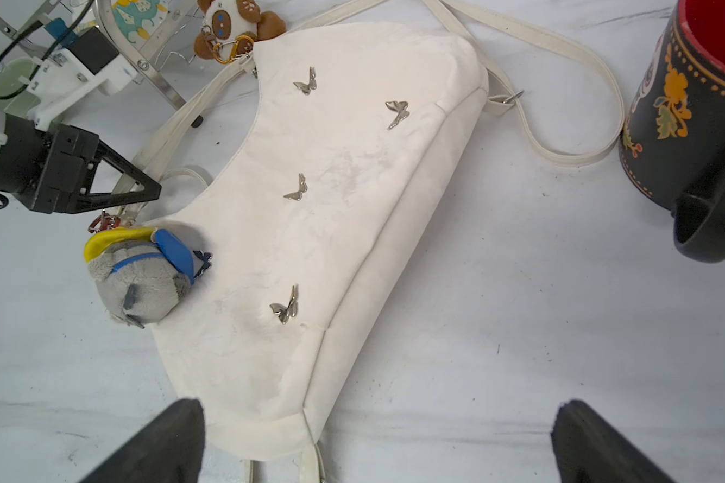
Judging by the photo, is the cream-white bag at column 308, row 221 left of the gripper fingertips or right of them? Answer: left
Is a 10 cm forward movement of the gripper going to undershoot the cream-white bag at column 308, row 221 with the fingertips? Answer: yes
